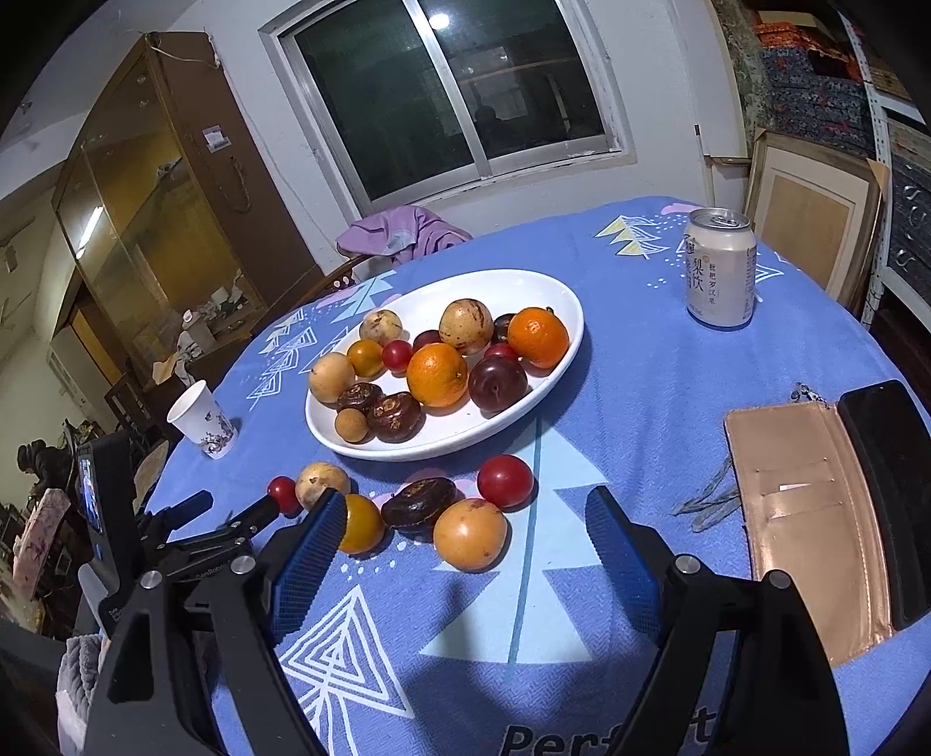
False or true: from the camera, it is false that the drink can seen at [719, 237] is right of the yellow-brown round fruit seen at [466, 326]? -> false
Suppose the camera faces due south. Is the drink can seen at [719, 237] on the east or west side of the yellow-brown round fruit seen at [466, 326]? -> west
